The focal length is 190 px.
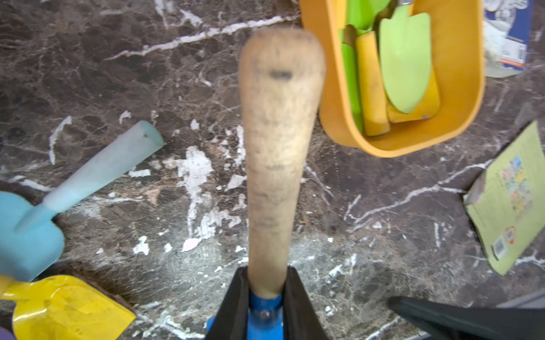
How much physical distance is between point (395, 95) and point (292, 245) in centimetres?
20.0

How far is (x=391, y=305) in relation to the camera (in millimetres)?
125

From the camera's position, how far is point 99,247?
0.183 m

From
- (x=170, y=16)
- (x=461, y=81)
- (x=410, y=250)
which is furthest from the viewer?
(x=410, y=250)

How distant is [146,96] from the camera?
0.591 ft

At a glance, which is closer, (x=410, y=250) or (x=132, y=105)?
(x=132, y=105)

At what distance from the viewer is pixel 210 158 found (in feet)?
0.654

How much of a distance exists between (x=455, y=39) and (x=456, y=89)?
4.7cm

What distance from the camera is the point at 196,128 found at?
7.62 inches

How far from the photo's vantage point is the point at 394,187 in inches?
10.31

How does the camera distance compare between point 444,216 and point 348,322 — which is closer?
point 348,322

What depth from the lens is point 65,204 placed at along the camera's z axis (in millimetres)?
160

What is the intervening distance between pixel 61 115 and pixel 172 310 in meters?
0.206

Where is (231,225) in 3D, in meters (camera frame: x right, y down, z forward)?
(-0.038, 0.058, 0.211)

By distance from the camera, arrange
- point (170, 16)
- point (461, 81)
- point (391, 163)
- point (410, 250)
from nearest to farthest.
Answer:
1. point (170, 16)
2. point (461, 81)
3. point (391, 163)
4. point (410, 250)

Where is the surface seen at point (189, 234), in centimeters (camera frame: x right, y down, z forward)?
(-8.0, 6.5, 20.2)

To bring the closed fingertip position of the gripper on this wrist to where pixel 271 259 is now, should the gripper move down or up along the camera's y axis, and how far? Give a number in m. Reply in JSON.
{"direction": "up", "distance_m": 0.019}

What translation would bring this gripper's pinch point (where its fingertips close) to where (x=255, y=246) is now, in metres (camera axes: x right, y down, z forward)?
(-0.004, -0.024, -0.025)

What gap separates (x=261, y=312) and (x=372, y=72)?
225 millimetres

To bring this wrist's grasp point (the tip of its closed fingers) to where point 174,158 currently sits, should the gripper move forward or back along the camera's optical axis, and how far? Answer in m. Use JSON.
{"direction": "forward", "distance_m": 0.096}

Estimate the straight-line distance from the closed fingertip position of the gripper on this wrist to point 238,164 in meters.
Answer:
0.128

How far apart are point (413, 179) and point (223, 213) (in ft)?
0.867

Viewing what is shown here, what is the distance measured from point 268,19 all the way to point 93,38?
0.162m

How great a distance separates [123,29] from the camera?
0.560 feet

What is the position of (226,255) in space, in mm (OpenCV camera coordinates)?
(-44, 90, 213)

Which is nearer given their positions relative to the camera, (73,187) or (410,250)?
(73,187)

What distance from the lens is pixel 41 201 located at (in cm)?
16.9
